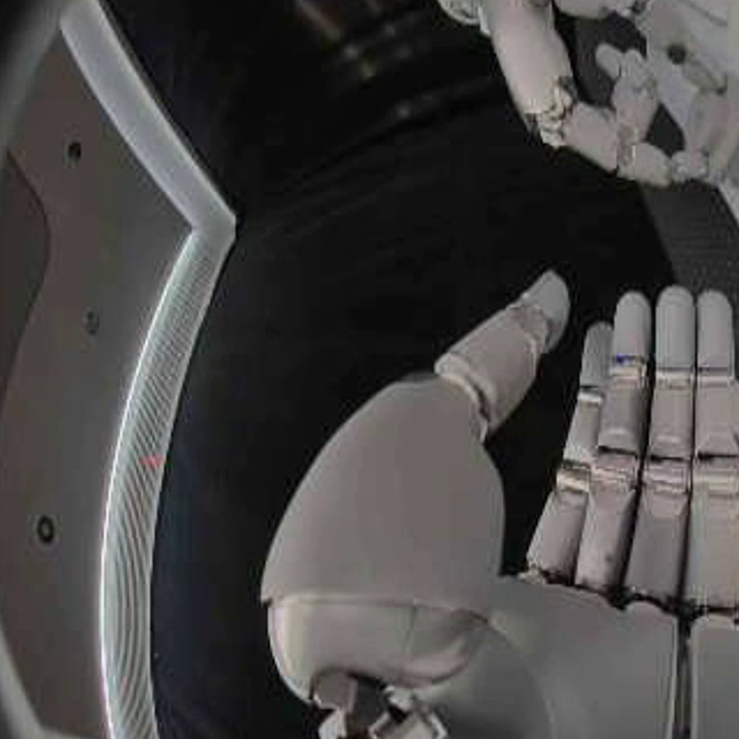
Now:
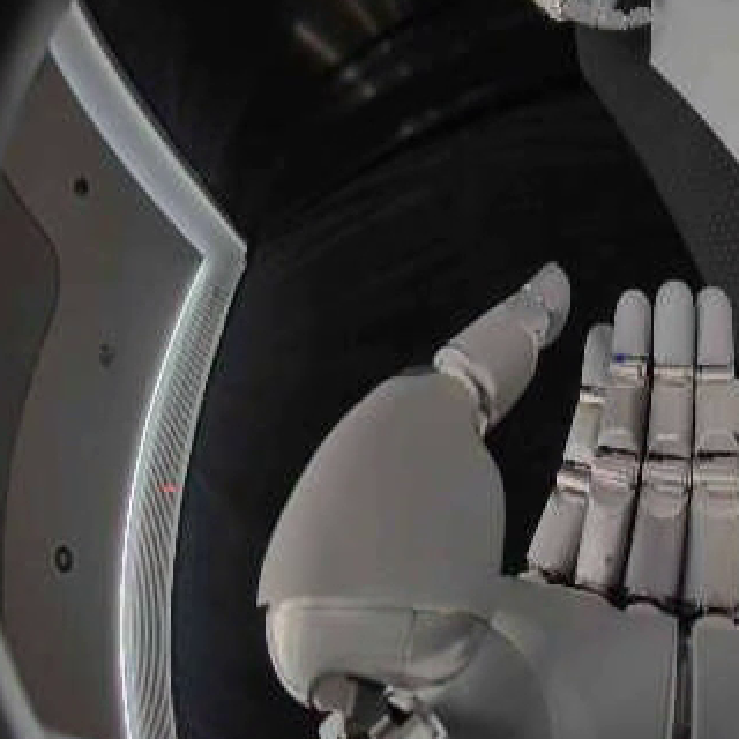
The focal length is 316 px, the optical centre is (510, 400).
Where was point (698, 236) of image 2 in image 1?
[678, 247]
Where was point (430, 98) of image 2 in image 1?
[428, 83]
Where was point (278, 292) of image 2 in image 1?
[267, 267]
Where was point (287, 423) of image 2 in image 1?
[273, 399]
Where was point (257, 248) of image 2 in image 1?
[247, 221]
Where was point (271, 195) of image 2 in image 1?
[263, 169]
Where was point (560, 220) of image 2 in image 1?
[549, 216]
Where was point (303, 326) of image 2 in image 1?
[292, 303]
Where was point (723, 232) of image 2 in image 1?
[700, 245]
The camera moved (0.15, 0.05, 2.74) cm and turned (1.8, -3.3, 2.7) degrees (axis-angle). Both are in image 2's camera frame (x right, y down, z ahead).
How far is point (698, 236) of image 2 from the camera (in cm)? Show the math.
Same point in image 1: (678, 247)
Lens distortion: too large to triangulate
Depth by eye: about 35.0 cm
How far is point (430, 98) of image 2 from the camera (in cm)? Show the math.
Same point in image 1: (428, 83)
Lens distortion: too large to triangulate
Depth by eye: about 106.1 cm
